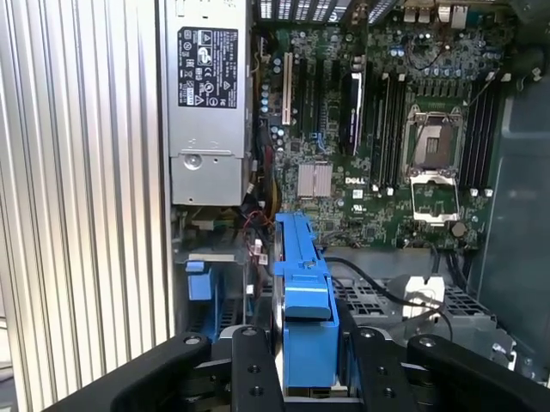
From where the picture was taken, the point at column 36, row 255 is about 48.6 cm away.
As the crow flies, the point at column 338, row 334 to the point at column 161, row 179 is 22.5 cm.
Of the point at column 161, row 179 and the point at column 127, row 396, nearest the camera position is the point at column 127, row 396.
